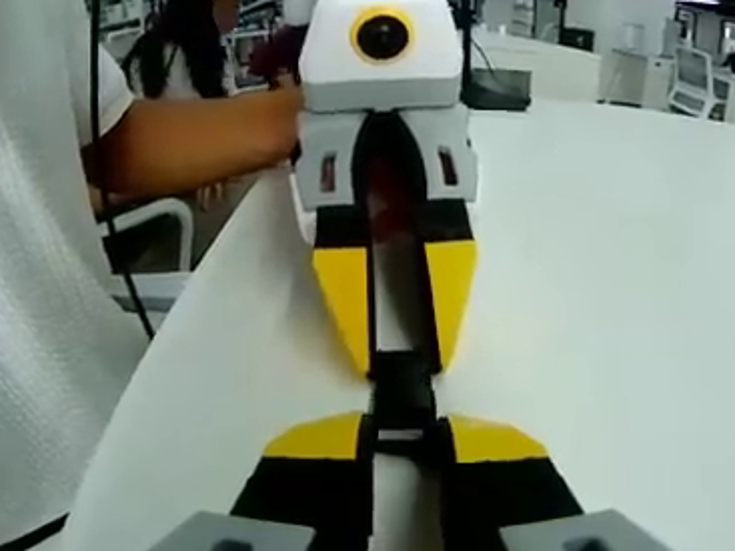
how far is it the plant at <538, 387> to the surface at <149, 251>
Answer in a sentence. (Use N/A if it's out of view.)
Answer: N/A
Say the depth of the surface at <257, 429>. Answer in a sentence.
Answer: The camera is 136 millimetres from the surface at <257, 429>.
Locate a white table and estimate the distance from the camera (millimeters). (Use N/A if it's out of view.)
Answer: <731, 297>, 169 millimetres
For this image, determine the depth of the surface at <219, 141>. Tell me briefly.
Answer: 330 millimetres or so.
